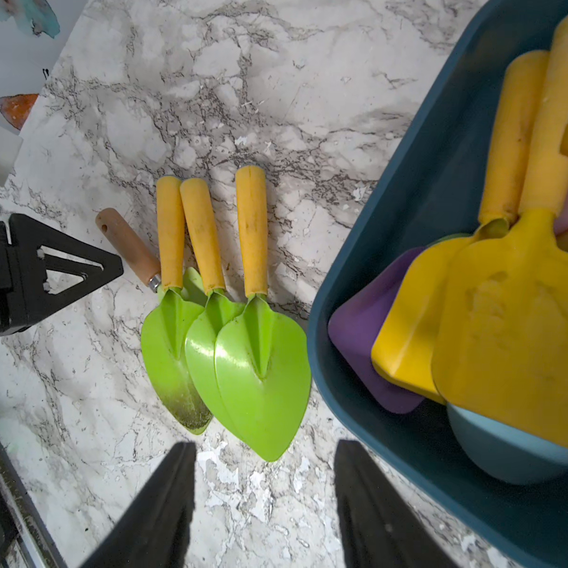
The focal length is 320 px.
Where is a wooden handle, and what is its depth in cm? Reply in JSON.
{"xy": [114, 227], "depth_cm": 28.6}
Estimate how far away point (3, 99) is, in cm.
47.3
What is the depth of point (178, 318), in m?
0.256
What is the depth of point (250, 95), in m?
0.295
